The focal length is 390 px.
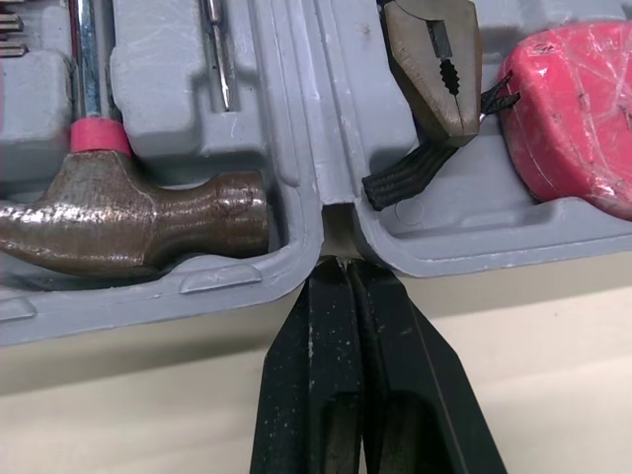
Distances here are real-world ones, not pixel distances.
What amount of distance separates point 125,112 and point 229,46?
0.101 ft

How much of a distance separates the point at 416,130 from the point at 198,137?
2.21 inches

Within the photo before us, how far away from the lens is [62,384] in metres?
0.090

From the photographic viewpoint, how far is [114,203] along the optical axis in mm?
82

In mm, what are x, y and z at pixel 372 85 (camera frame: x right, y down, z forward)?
(14, -38, 96)

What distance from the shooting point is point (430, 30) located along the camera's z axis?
103 millimetres

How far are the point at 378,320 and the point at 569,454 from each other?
0.075 metres

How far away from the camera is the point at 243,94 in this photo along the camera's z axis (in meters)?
0.096

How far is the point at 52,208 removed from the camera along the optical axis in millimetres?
79

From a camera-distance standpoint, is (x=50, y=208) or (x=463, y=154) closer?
(x=50, y=208)

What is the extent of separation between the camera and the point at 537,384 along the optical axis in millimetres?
105

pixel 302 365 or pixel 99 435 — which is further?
pixel 99 435

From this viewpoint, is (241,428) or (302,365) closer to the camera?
(302,365)

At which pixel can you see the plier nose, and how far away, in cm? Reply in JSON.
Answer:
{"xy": [434, 68], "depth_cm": 10.1}

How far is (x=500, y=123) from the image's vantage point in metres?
0.113

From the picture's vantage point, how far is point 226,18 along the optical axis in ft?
0.324

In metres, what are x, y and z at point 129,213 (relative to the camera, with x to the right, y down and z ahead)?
(-0.040, -0.006, 0.081)

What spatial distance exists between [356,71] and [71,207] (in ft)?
0.236
